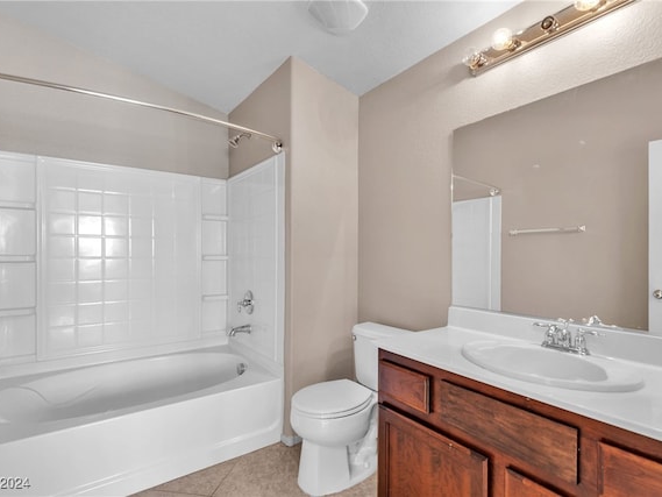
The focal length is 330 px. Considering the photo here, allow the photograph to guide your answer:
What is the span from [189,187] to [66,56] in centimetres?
116

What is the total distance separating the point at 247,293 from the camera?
103 inches

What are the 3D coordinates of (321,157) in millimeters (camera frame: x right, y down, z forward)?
(-62, -624, 2251)

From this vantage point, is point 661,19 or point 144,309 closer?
point 661,19

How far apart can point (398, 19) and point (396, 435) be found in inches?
78.2

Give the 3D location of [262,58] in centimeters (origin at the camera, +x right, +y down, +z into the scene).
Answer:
(-45, -126, 218)

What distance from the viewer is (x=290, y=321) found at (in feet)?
6.95

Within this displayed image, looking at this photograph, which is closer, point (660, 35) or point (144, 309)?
point (660, 35)

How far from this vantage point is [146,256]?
2625mm

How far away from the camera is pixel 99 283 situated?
96.4 inches

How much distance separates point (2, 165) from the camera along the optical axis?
2.14m

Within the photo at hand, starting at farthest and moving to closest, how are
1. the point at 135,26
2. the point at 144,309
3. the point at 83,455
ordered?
the point at 144,309 → the point at 135,26 → the point at 83,455

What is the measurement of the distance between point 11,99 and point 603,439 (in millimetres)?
3395

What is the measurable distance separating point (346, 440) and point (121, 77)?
9.77 feet

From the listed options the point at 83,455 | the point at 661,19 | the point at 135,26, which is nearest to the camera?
the point at 661,19

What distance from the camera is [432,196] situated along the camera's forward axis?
1.89 m

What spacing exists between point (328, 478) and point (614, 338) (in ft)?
4.80

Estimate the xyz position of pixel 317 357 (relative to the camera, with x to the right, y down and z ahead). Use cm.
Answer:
(-9, 74, 223)

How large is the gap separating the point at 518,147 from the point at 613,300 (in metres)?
0.74

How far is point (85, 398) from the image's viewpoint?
2.27 meters

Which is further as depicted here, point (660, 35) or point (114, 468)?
point (114, 468)

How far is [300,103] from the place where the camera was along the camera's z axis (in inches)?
84.6

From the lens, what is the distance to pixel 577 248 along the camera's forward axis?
126cm
